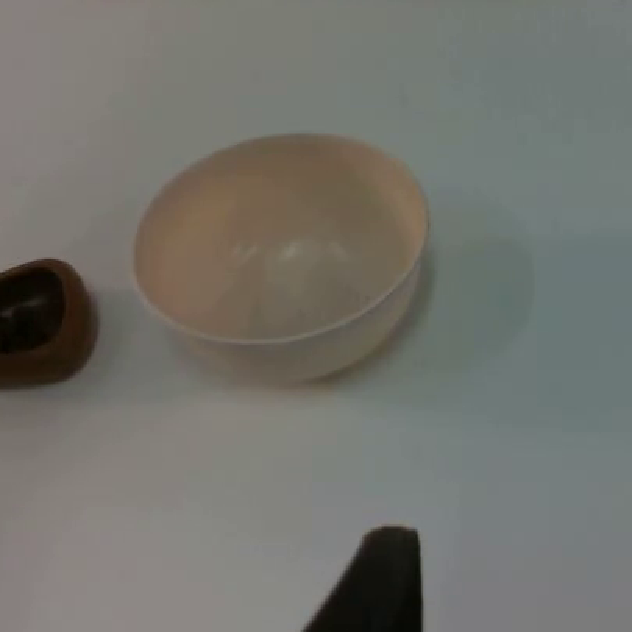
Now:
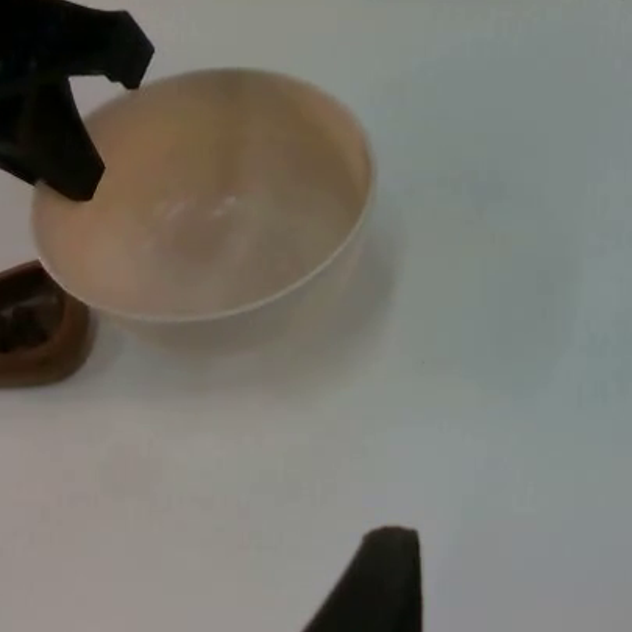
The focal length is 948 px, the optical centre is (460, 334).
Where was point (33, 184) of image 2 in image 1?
moved
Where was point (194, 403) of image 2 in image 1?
[196, 404]
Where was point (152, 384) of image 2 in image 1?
[154, 385]
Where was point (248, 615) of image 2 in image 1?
[251, 616]
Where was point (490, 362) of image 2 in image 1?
[492, 364]
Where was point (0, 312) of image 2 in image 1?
[1, 313]
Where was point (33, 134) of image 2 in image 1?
moved
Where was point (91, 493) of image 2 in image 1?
[93, 494]
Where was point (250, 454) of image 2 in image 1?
[252, 455]
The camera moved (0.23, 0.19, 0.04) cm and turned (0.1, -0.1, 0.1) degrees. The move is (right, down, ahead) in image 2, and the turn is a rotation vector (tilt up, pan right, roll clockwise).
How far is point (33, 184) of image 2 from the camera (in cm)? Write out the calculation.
Match in image 1: it moved, so can't triangulate
Depth ≈ 41.5 cm
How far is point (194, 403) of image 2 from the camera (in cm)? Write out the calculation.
Match in image 1: (196, 404)
Lens distortion: small
Without the rotation = (196, 404) rotated by (-0.1, 0.1, -0.1) degrees = (198, 406)
Parallax in x = 198 - 194 = 4 px, too small to triangulate
Depth ≈ 48.4 cm
